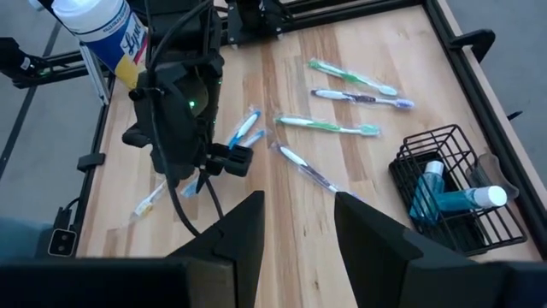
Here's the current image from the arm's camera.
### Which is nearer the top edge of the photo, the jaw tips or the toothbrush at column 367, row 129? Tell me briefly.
The toothbrush at column 367, row 129 is nearer the top of the photo than the jaw tips.

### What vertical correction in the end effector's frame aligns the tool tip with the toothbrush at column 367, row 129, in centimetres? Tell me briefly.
Move 7.4 cm down.

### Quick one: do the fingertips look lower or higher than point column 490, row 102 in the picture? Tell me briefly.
The fingertips are lower in the picture.

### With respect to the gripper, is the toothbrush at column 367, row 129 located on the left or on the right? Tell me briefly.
The toothbrush at column 367, row 129? right.

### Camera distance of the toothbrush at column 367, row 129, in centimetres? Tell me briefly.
48.8 cm from the camera.

